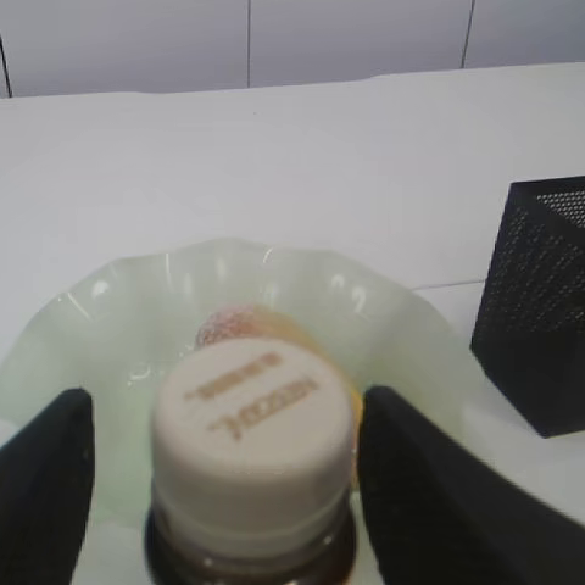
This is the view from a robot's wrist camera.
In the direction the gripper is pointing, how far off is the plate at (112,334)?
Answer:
0.200 metres along the approach axis.
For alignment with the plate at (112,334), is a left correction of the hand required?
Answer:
Yes.
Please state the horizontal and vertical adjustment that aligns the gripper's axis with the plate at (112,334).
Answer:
Shift 0.062 metres to the left and 0.081 metres down.
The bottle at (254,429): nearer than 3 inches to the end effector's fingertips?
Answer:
Yes.
